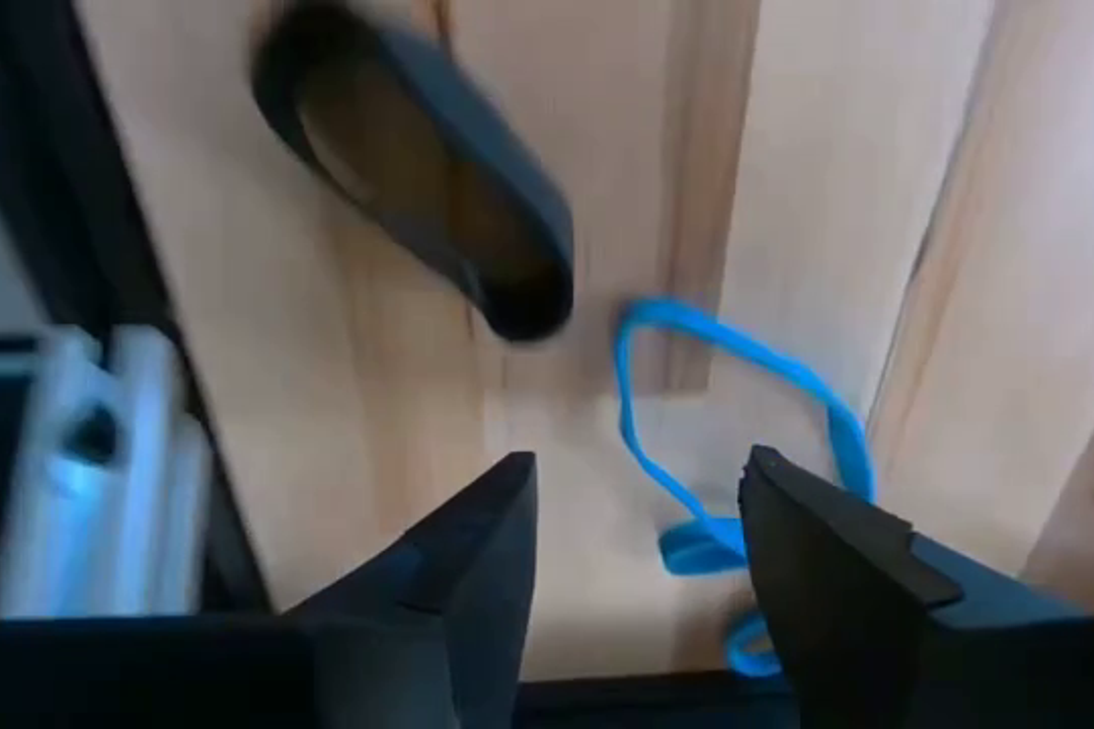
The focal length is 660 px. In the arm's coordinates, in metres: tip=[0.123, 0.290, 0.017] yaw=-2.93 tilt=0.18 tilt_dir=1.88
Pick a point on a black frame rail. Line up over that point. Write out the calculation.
Black frame rail: at (27, 244)
Going straight down, the gripper lands at: (638, 403)
Offset right in the picture ≈ -0.099 m
Offset up in the picture ≈ 0.036 m
Picture right, in the arm's axes = (cos(yaw), sin(yaw)) = (cos(-2.93), sin(-2.93)) = (-0.978, -0.210)
Picture up, in the arm's axes = (-sin(yaw), cos(yaw)) = (0.210, -0.978)
Move = offset right · picture right + offset up · picture up = -0.099 · (-0.978, -0.210) + 0.036 · (0.210, -0.978) = (0.104, -0.014) m
New position = tip + move = (0.123, 0.290) + (0.104, -0.014) = (0.227, 0.276) m
Length of the move = √(0.104² + (-0.014)²) = 0.105 m
Lined up before the move (within 0.02 m)? 0.105 ≥ 0.02, so no
